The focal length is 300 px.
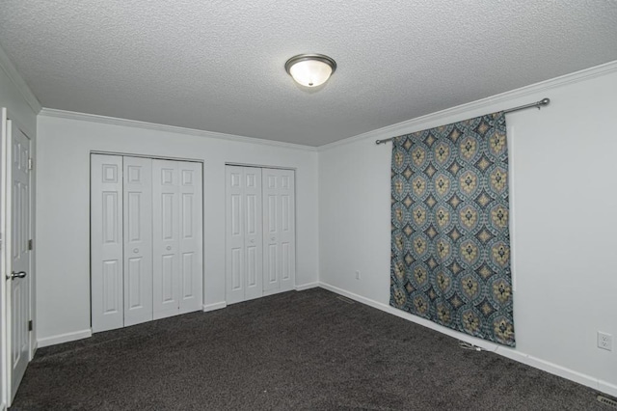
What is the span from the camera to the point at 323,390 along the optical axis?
7.47 feet

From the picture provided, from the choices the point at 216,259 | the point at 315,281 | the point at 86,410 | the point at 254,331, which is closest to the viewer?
the point at 86,410

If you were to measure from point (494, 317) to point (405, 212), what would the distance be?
1375 mm

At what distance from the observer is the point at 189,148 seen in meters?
3.91

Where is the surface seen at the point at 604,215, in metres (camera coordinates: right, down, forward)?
(2.19, 0.07, 2.22)

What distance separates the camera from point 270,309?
159 inches

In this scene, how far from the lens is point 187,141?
12.8 feet

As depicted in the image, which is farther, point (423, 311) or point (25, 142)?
point (423, 311)

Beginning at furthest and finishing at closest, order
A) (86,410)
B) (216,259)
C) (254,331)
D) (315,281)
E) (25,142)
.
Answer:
(315,281) > (216,259) > (254,331) > (25,142) > (86,410)

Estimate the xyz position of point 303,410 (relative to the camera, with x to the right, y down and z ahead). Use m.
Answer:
(-0.04, 1.40, 2.06)

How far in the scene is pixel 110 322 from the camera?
342 cm

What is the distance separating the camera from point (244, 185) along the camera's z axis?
4.43 m

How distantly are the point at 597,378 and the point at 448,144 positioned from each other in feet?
7.39

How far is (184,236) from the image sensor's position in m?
3.94

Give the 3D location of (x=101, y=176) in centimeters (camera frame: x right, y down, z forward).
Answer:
(-234, -33, 339)

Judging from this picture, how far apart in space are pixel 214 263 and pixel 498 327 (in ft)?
11.0

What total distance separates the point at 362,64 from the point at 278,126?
71.8 inches

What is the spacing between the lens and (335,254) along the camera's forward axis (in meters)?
4.79

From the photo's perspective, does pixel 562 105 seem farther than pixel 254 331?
No

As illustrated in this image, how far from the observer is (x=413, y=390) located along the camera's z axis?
7.43 feet

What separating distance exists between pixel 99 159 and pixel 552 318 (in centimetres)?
470

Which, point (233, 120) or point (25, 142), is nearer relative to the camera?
point (25, 142)

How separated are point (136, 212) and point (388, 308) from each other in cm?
334
